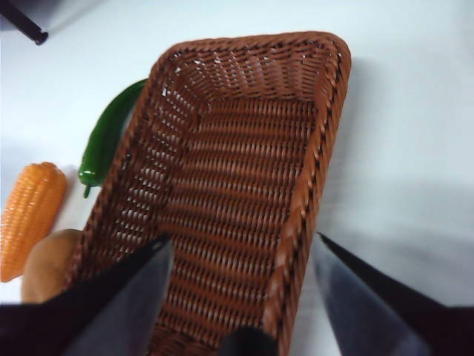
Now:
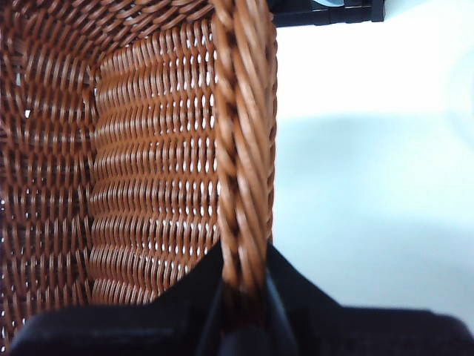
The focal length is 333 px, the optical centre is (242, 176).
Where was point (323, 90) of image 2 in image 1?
[313, 18]
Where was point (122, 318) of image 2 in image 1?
on the gripper
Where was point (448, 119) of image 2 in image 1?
[459, 46]
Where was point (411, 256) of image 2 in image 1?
[406, 209]
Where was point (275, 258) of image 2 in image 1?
on the gripper
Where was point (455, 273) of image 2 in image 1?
[458, 228]
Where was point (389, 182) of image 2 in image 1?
[385, 123]
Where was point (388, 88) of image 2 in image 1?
[389, 12]
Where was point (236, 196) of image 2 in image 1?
moved
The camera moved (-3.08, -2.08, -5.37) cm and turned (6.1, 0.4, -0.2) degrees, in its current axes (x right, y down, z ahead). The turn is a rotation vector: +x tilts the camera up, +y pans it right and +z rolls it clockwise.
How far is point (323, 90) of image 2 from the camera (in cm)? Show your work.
Match in image 1: (313, 18)
Lens distortion: small
With the camera's turn undone = (313, 18) rotated by (-6.1, -0.4, 0.2) degrees = (308, 60)
Shift in y = 60 - 90 = -30 px
Pixels from centre = 60 - 176 = -116 px
Depth = (focal length * move down - pixels from centre * move ahead) / shift = (333 * (-2.08) - (-116) * (-5.37)) / (-30) = (-692.64 - 622.92) / (-30) = -1315.56 / (-30) = 43.9 cm
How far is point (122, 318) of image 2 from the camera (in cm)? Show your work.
Match in image 1: it moves with the camera, so can't triangulate
Depth by eye: about 5.5 cm
